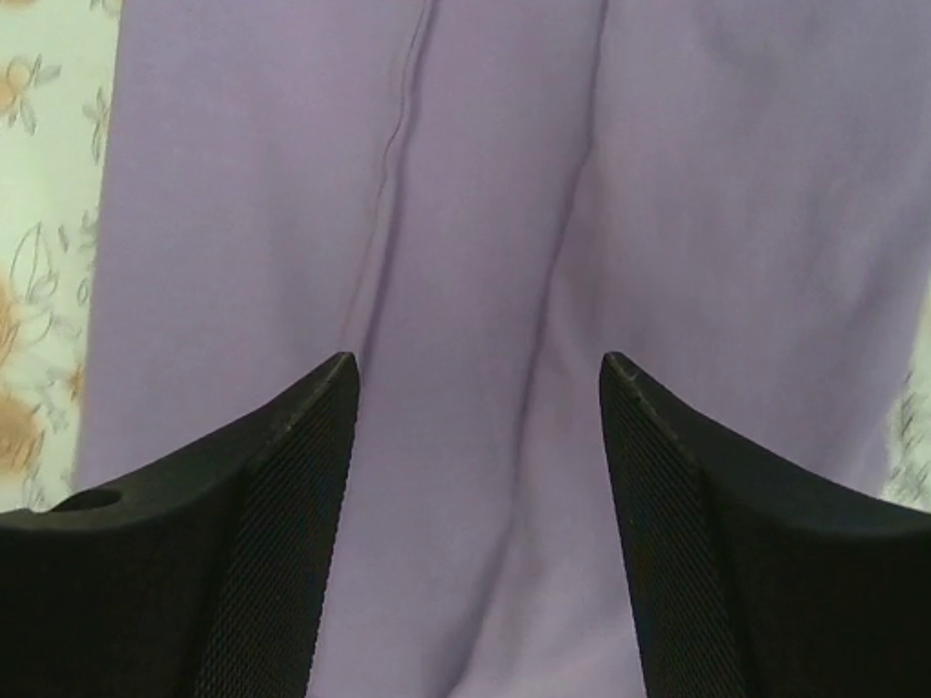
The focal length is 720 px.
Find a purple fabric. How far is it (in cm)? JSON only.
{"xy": [485, 112], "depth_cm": 21.7}
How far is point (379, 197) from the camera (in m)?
0.224
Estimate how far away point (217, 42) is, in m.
0.224
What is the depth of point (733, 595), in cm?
7.0
